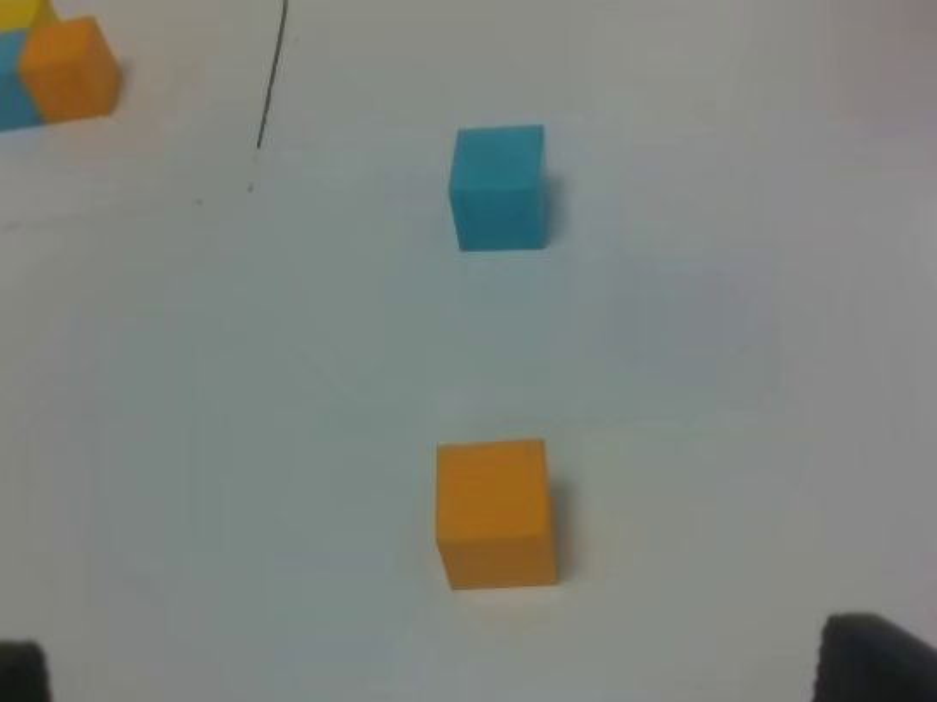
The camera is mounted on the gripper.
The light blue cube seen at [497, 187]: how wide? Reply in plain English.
That'd be about 43 millimetres.

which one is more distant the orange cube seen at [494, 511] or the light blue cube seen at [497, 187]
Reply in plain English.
The light blue cube is further.

